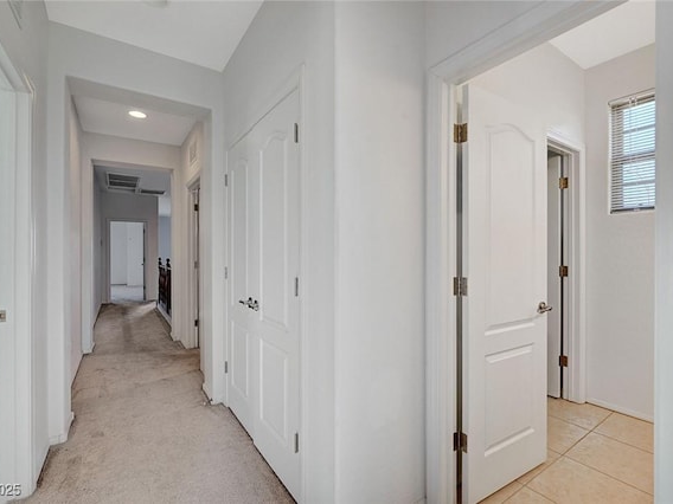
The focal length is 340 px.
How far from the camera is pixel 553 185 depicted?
2.95 m

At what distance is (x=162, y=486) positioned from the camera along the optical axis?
180cm

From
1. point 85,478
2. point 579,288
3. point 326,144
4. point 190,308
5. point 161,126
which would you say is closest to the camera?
point 326,144

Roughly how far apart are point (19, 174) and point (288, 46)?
1.49 meters

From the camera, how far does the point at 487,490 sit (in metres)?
1.73

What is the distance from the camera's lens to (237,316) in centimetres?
248

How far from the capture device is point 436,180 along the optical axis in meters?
1.62

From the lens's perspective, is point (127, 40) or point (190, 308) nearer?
point (127, 40)

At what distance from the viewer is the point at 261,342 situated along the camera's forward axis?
2.07 meters

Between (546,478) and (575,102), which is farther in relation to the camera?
(575,102)

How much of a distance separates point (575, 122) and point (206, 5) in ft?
9.31

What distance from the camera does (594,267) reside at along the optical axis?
2.86m

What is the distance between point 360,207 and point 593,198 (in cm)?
247

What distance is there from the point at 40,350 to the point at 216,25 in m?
2.27

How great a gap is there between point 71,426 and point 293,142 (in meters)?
2.52

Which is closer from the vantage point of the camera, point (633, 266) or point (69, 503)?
point (69, 503)

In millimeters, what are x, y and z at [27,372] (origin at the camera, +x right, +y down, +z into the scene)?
(-1560, 607, 1703)

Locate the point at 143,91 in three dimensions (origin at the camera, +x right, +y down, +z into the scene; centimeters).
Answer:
(-142, -118, 249)

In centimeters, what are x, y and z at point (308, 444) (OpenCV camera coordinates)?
(-13, 88, 155)

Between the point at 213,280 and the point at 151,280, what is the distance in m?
7.07

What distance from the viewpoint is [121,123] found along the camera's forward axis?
3.76 meters

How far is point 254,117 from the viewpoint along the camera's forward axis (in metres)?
2.14

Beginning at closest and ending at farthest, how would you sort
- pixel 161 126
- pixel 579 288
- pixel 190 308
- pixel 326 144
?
1. pixel 326 144
2. pixel 579 288
3. pixel 161 126
4. pixel 190 308
